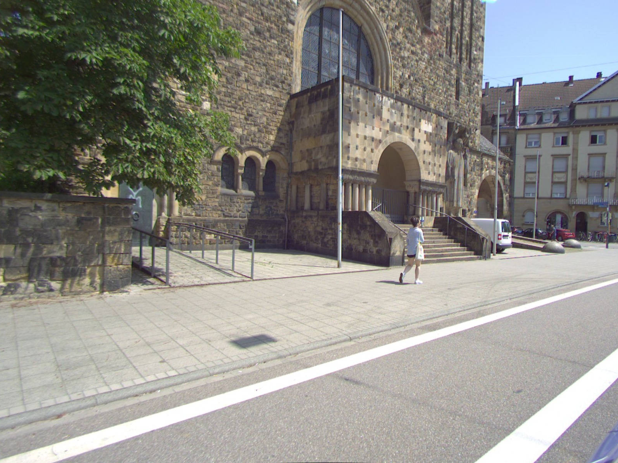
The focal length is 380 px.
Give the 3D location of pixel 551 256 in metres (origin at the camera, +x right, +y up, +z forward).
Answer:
(12.63, -1.23, 19.38)

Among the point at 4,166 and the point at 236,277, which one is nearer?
the point at 4,166

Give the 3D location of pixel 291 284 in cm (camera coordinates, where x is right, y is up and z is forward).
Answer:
(-38, -116, 872)

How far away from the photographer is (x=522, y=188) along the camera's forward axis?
54588 mm

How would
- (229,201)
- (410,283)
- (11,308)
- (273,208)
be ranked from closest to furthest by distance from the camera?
(11,308)
(410,283)
(229,201)
(273,208)

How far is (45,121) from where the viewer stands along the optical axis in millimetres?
6578

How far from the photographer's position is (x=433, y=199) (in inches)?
746

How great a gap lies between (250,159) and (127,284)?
10230 millimetres

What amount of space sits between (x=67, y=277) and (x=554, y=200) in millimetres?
60336

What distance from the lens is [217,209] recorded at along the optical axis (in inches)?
610

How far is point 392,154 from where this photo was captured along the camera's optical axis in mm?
20022

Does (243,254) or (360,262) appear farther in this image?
(243,254)

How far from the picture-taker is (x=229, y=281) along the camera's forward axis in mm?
8931

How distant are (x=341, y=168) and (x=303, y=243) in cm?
371

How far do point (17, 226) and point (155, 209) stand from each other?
26.8 feet

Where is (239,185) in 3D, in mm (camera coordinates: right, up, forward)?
(-2908, 1885, 16190)

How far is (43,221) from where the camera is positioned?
21.8 feet

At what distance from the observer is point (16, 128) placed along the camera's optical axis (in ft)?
21.5

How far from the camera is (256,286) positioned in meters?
8.39

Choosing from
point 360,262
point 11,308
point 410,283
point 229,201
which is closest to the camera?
point 11,308

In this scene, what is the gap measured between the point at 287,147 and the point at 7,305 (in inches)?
505

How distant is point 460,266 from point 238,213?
351 inches

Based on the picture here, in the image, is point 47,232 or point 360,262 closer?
point 47,232
